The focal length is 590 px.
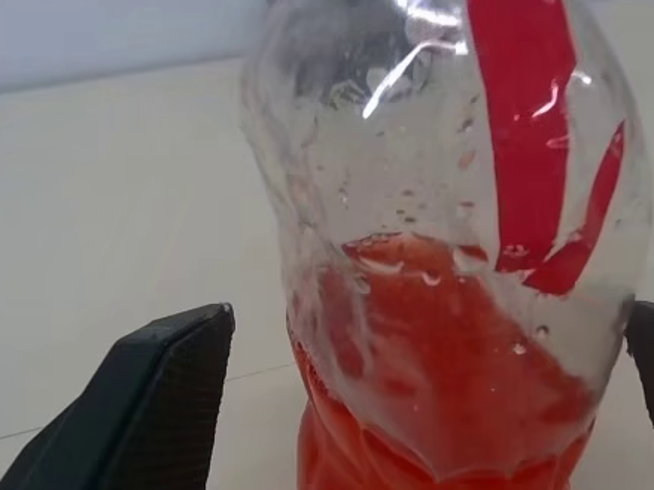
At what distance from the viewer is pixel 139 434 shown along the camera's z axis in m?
0.066

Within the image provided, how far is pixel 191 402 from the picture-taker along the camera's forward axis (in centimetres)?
8.2

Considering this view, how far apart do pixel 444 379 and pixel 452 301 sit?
1.1cm

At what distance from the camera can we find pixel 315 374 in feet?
0.306

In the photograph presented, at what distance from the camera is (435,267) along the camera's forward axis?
8.0 cm

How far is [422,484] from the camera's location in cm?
9.0

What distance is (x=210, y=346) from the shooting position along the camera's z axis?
3.70 inches

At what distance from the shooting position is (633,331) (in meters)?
0.094

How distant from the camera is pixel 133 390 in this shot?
2.72 inches

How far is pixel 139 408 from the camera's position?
6.7 centimetres

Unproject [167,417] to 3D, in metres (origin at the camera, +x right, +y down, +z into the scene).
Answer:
(-0.019, 0.021, 0.073)

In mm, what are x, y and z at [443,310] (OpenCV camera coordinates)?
(16, 9, 80)

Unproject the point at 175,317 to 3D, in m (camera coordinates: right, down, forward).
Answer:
(-0.024, 0.012, 0.096)
